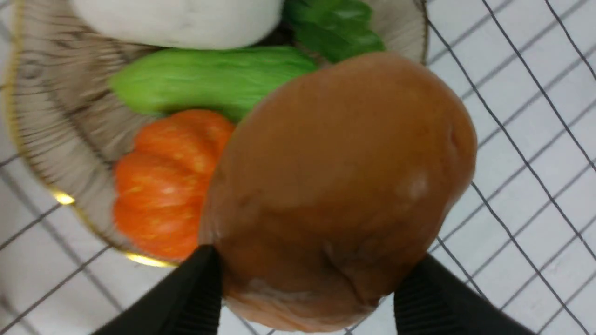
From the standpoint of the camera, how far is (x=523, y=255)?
33.3 centimetres

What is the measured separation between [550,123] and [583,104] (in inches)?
1.39

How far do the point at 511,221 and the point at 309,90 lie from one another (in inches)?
11.24

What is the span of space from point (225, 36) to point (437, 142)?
16.3 cm

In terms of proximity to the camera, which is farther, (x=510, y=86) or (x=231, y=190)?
(x=510, y=86)

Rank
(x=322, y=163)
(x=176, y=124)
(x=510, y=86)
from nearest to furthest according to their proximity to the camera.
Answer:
(x=322, y=163)
(x=176, y=124)
(x=510, y=86)

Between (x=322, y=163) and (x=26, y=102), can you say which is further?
(x=26, y=102)

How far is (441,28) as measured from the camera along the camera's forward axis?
12.46 inches

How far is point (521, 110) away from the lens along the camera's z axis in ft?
1.077

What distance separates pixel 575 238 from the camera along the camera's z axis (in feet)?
1.121

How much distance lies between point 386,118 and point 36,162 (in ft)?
0.693

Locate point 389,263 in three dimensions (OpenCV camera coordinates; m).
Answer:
(0.021, 0.021, 0.097)

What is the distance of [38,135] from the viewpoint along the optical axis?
9.26 inches

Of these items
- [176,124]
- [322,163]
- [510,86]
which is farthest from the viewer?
[510,86]

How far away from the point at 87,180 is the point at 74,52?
0.254 ft

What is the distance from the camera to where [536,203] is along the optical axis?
13.12 inches

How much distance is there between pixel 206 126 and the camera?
0.222 meters

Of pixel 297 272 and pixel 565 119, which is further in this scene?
pixel 565 119

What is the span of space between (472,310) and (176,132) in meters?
0.168

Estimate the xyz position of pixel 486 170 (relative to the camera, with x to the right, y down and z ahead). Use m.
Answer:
(0.142, -0.002, 0.323)

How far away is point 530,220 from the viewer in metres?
0.333

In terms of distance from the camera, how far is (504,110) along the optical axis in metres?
0.325

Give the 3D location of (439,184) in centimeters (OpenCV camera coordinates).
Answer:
(3.2, 0.3, 9.6)
